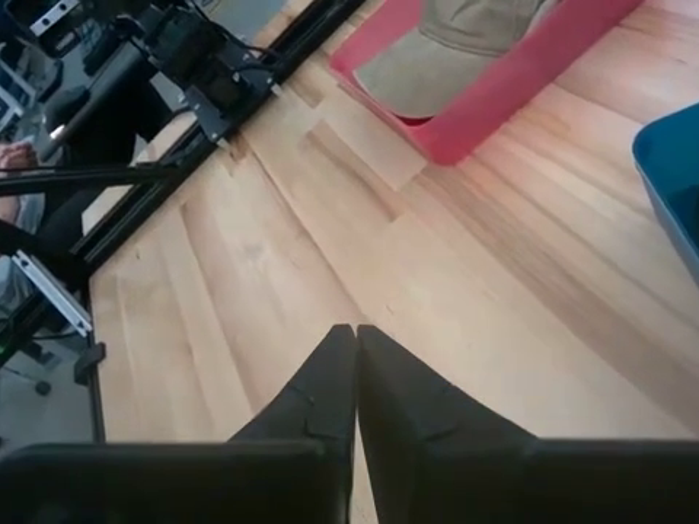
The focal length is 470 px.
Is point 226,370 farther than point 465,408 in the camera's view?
Yes

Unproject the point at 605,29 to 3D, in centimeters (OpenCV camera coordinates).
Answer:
(21.5, -19.7, 41.7)

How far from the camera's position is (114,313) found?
2.057 feet

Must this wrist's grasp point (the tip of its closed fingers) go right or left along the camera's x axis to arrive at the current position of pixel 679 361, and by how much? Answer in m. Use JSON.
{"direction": "right", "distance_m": 0.191}

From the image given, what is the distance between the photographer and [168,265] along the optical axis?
0.612 m

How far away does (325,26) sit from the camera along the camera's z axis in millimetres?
653

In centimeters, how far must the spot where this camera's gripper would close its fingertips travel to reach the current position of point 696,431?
25.9

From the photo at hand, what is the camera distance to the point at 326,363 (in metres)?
0.082

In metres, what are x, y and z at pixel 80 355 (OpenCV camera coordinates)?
(-0.368, 0.129, 0.614)

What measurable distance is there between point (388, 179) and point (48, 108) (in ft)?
2.787

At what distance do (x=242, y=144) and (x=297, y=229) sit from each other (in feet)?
0.688

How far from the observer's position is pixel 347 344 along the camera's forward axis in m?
0.092

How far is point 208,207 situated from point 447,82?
35.6 centimetres

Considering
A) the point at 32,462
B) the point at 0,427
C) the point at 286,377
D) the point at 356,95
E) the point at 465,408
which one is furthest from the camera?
the point at 0,427

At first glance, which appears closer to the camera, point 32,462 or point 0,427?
point 32,462

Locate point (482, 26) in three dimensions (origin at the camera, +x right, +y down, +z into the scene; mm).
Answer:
(111, -198, 406)

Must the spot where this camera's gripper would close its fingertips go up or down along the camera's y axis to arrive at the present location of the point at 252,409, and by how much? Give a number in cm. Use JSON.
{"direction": "down", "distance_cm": 11.8}

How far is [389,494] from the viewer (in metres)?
0.078

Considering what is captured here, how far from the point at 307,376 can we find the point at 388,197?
0.400 meters

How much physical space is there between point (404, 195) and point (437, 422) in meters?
0.403

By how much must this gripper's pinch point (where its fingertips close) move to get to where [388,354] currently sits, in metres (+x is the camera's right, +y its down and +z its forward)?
(0.006, -0.002, -0.021)

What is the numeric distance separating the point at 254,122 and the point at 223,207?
0.458 feet

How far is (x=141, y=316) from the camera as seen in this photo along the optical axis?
0.592 metres

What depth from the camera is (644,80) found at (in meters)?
0.383

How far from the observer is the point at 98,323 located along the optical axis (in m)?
0.638

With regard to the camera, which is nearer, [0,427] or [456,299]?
[456,299]

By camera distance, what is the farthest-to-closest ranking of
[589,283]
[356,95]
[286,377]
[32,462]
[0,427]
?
[0,427]
[356,95]
[286,377]
[589,283]
[32,462]
